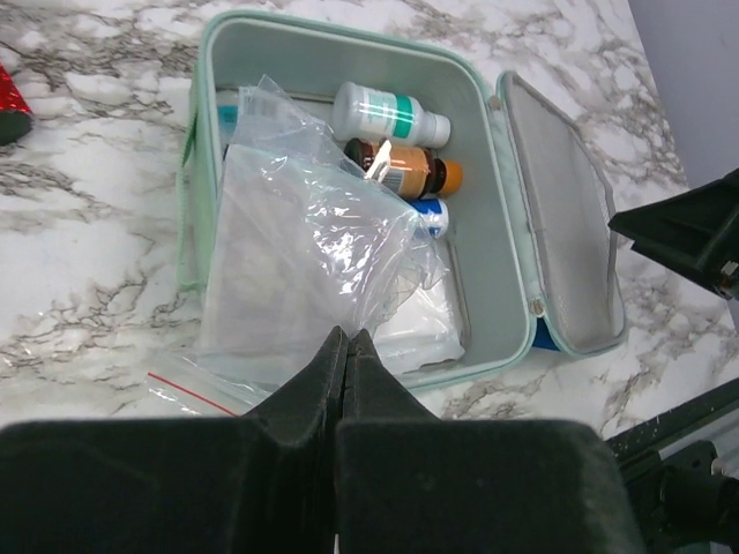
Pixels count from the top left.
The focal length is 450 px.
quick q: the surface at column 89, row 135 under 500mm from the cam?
yes
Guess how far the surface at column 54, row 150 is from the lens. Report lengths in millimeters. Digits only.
297
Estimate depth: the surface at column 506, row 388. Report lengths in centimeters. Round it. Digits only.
42
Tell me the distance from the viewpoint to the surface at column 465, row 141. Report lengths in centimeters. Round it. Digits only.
39
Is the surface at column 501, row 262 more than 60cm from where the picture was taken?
no
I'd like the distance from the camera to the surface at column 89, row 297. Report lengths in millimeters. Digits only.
288
